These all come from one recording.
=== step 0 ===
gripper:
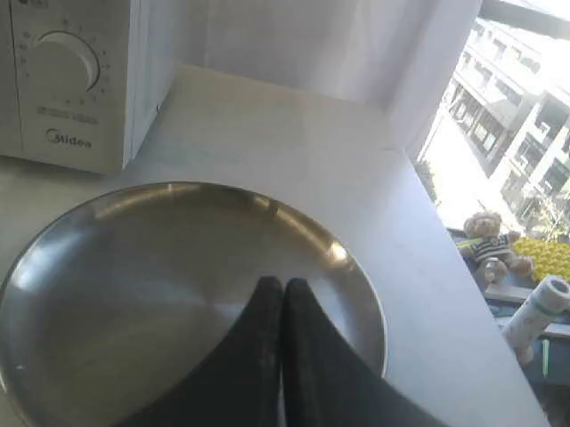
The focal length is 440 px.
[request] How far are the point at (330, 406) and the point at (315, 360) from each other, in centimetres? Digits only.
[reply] 1.4
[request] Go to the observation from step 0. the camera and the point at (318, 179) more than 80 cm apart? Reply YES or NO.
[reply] NO
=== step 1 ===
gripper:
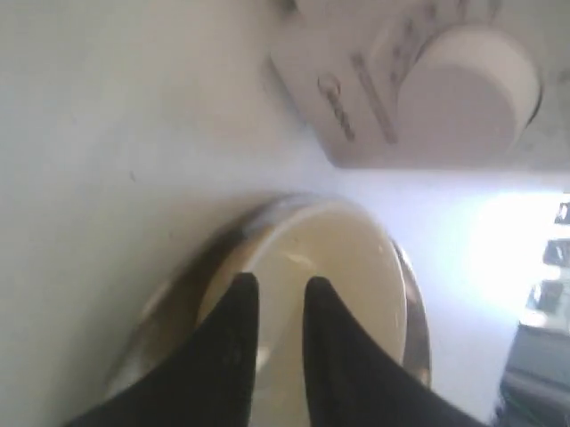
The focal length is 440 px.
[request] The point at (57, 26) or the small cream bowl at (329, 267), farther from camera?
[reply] small cream bowl at (329, 267)
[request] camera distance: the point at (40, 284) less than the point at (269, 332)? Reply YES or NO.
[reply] YES
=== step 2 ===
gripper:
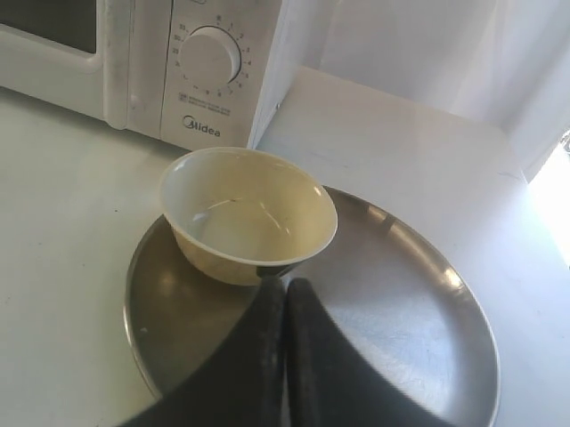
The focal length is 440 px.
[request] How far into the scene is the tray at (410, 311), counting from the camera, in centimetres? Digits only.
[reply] 30.8
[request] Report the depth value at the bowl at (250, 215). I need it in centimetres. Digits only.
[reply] 34.8
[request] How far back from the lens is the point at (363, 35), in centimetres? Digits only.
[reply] 67.4
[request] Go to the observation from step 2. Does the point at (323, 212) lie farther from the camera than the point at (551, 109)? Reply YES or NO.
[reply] NO
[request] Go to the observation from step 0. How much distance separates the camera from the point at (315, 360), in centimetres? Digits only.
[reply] 7.8
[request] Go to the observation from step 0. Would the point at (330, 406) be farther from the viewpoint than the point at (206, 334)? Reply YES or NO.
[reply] NO
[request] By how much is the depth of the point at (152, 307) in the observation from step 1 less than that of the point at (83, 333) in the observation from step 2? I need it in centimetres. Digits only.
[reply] 6.3
